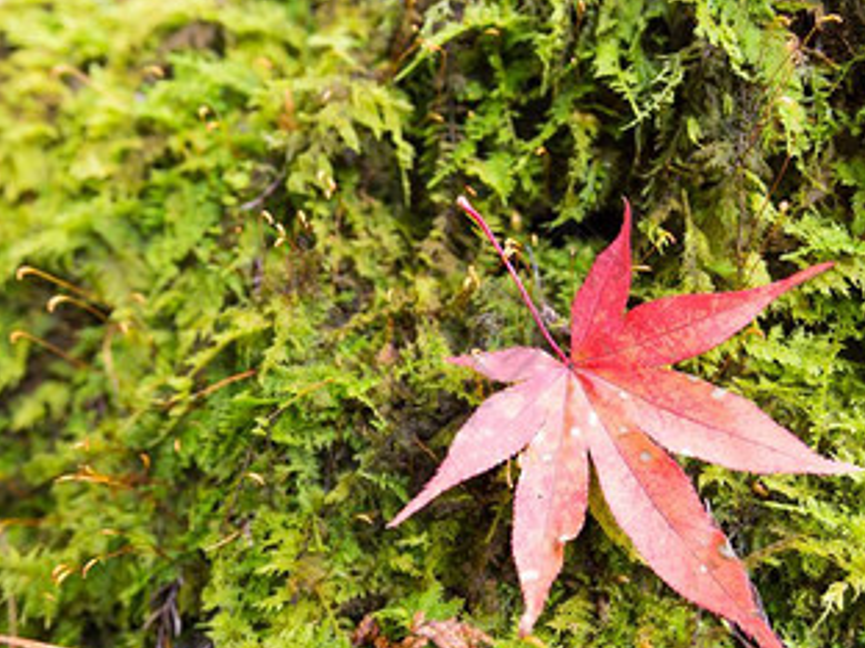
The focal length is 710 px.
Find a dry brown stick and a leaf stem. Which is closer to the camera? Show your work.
Dry brown stick: at (9, 599), depth ~ 13.6 cm
Leaf stem: at (514, 275), depth ~ 10.3 cm
Comparison: 10.3 < 13.6
Closer: leaf stem
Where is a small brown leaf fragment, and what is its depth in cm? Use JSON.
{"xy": [461, 646], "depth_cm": 10.1}
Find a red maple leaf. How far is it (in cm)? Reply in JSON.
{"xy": [627, 438], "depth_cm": 9.6}
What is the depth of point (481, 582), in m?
0.111
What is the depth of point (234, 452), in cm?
12.8
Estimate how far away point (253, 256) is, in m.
0.137
